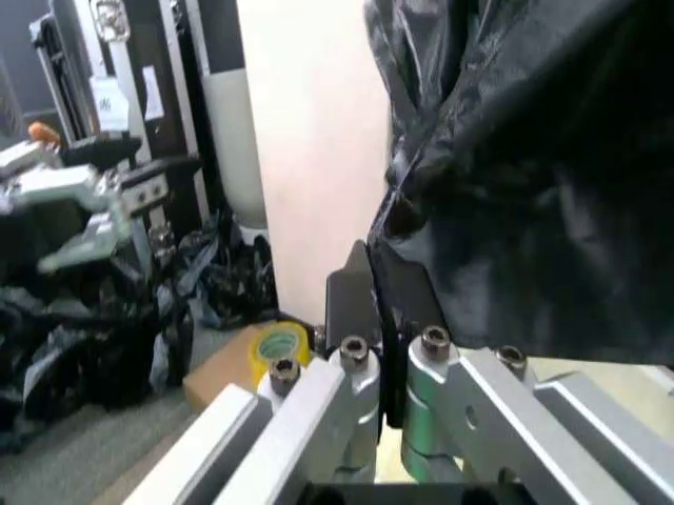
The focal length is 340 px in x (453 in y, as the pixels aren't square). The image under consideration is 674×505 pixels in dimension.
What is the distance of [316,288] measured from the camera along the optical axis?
76.6 cm

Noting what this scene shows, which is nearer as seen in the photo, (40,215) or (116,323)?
(40,215)

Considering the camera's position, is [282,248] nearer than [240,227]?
Yes

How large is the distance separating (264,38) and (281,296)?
0.441m

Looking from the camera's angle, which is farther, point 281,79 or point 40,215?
point 281,79

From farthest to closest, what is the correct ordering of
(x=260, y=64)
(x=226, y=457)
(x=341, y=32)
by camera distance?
1. (x=260, y=64)
2. (x=341, y=32)
3. (x=226, y=457)

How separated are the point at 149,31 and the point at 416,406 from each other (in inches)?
44.82

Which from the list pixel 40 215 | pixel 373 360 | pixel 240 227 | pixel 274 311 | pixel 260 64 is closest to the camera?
pixel 373 360

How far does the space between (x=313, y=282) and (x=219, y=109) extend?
58.4 centimetres

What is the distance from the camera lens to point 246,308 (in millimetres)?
945

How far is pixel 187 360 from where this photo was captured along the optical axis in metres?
0.802

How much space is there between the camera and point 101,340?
69.9cm

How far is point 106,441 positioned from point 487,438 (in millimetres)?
805

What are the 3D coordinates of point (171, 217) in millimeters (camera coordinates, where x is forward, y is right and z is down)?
(1109, -525, -88)

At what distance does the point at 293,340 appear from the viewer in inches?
27.97

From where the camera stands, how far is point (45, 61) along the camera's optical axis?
1.529 meters

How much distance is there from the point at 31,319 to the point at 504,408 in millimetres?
802

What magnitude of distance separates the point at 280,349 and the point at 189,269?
49.2 centimetres

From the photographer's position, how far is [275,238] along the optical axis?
0.811m

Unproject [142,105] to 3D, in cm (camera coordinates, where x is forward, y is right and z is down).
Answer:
(97.6, -54.5, -31.8)

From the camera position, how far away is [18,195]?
0.186 m

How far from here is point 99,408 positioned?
0.731m

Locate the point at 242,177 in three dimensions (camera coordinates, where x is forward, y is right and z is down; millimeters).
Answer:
(1120, -294, -187)
